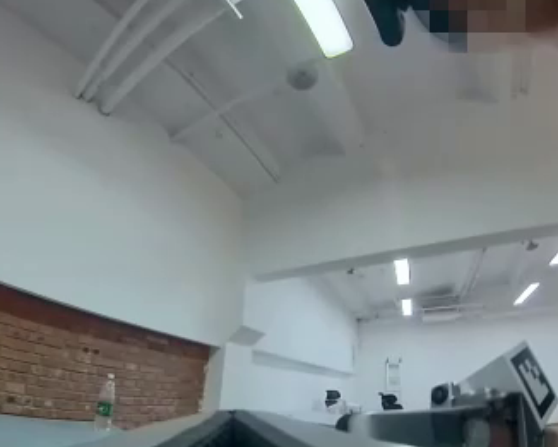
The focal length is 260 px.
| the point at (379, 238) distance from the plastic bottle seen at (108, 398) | 6.9 feet |
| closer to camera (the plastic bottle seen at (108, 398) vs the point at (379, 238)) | the plastic bottle seen at (108, 398) |
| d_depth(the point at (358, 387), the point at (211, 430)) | 17.3 feet |
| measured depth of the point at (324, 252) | 7.0 feet |
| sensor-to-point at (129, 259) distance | 4.9 feet |
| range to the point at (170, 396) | 5.0 feet |
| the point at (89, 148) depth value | 4.8 feet |
